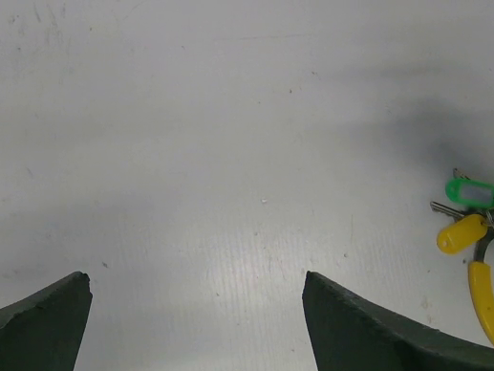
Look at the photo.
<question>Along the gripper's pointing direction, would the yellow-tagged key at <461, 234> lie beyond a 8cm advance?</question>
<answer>Yes</answer>
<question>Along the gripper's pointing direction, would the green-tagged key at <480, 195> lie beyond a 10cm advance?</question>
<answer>Yes</answer>
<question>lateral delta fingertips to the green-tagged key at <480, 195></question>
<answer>24.7cm to the right</answer>
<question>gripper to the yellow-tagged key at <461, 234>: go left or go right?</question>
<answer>Right</answer>
